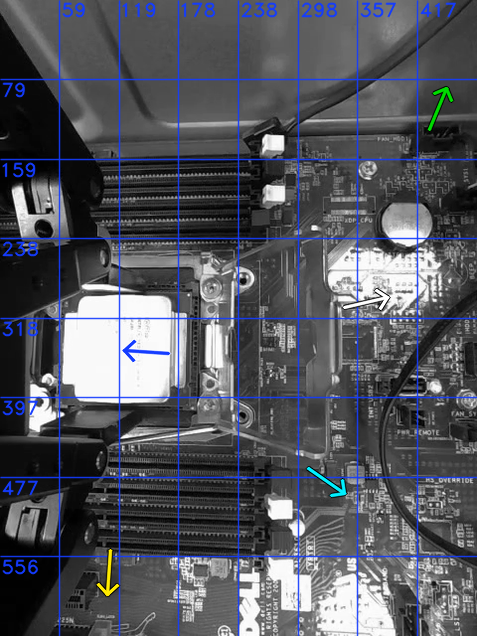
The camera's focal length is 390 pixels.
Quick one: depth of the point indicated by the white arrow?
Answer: 159 millimetres
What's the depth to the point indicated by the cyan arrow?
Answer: 153 millimetres
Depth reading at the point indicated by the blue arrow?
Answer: 152 millimetres
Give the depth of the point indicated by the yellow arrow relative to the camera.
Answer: 155 millimetres
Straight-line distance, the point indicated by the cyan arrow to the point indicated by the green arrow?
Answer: 157 millimetres
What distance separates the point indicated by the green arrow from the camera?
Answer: 142 millimetres
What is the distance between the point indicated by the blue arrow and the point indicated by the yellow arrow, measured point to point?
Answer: 99 millimetres
